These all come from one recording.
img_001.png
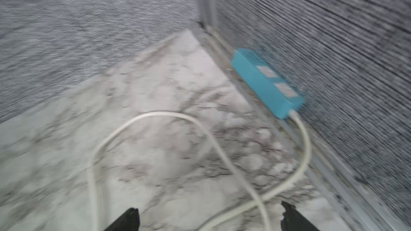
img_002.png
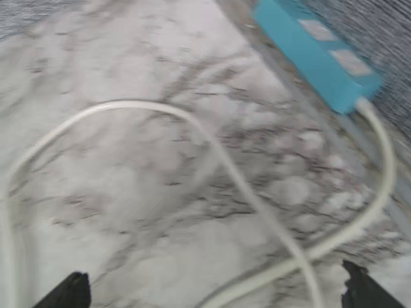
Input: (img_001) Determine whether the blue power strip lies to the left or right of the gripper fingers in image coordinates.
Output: Right
